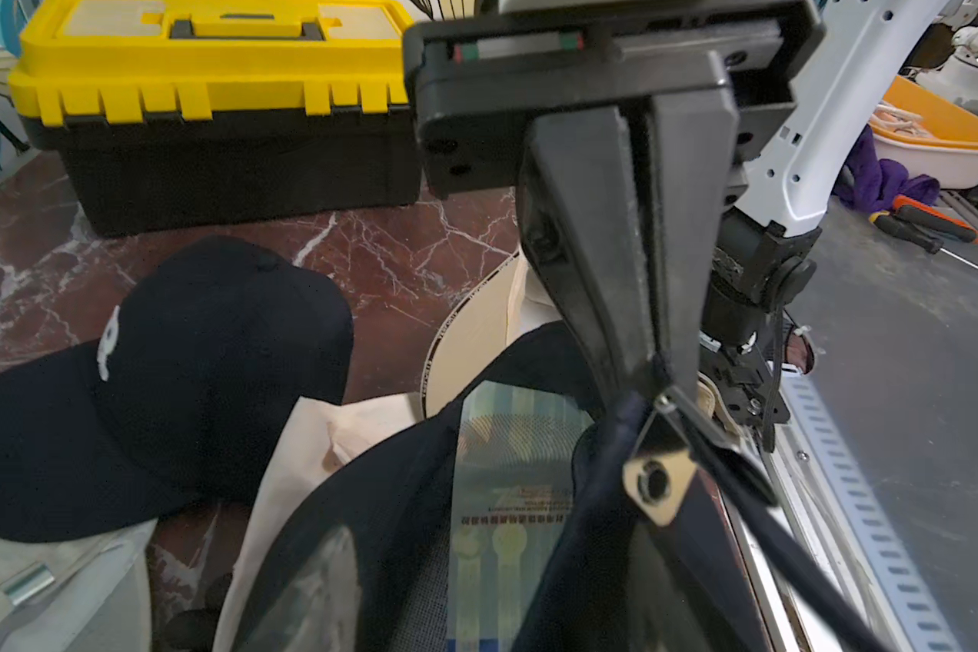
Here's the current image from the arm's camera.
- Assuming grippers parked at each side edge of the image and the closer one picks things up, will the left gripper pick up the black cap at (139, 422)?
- Yes
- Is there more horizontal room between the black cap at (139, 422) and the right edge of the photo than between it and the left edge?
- Yes
